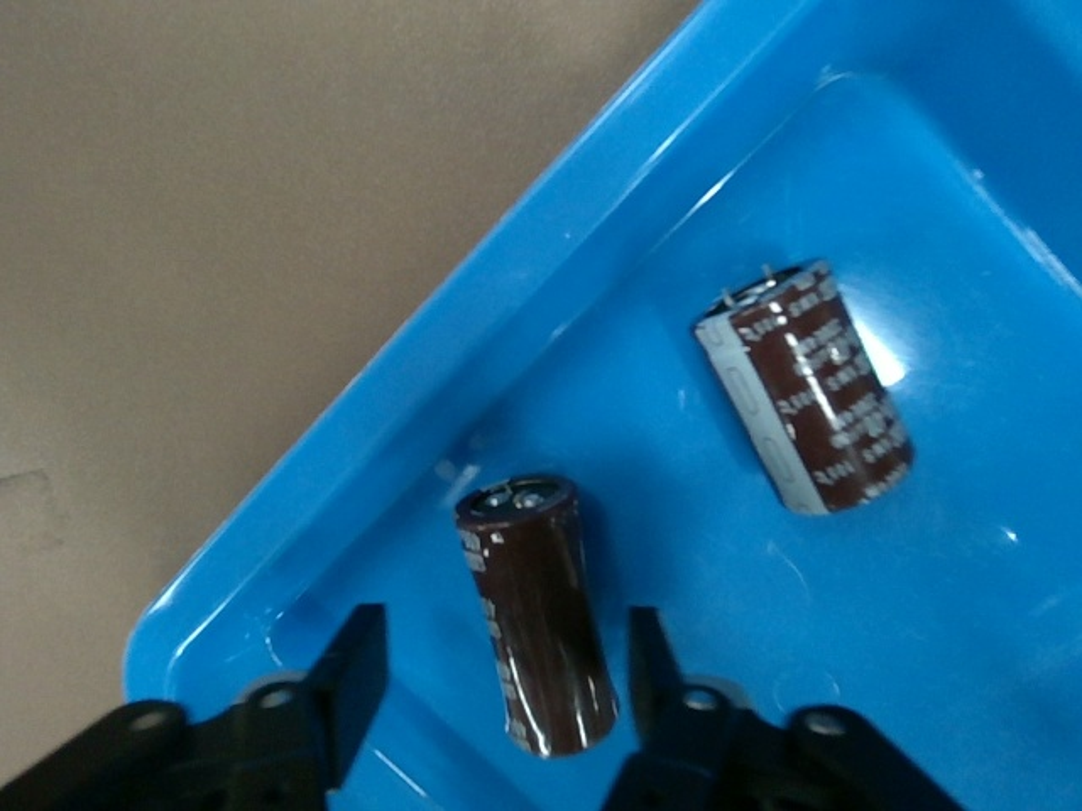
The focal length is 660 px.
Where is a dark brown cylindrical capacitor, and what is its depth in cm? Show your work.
Pixel: (519, 527)
Endpoints: (510, 479), (564, 754)
Size in pixels = √((564 − 510)² + (754 − 479)²) = 280 px
Physical size ≈ 6.4 cm
Distance from the camera = focal length × physical size / size in pixels = 660 × 6.4 / 280 = 15.1 cm
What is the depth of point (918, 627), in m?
0.162
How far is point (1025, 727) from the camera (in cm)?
16.5
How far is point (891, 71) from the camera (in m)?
0.128
